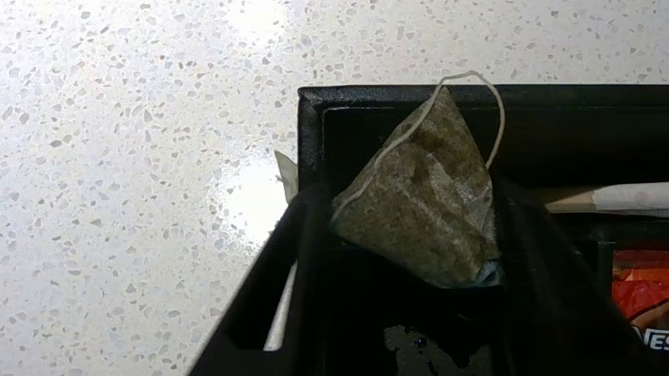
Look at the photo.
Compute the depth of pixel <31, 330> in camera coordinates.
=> 21.1 centimeters.
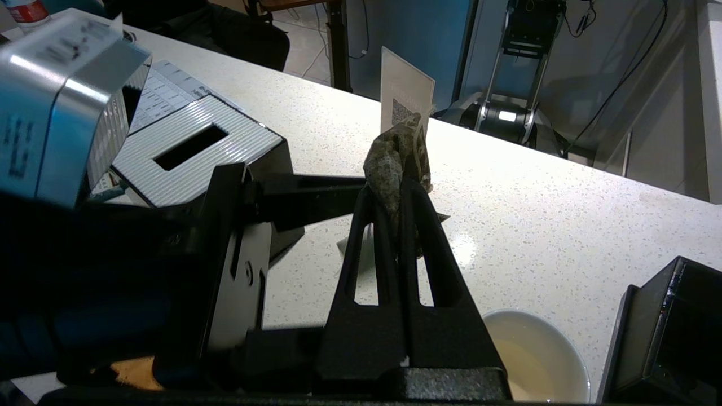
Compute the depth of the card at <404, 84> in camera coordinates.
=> 44.5 centimeters.
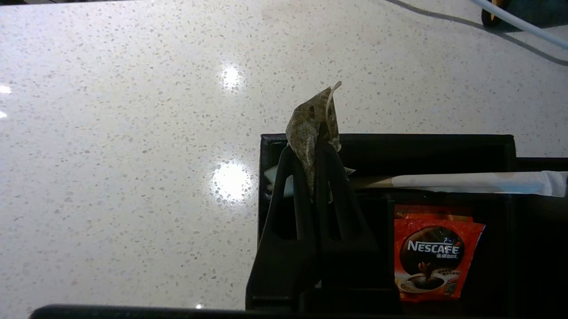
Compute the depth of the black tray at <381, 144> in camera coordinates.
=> 18.3 centimeters.
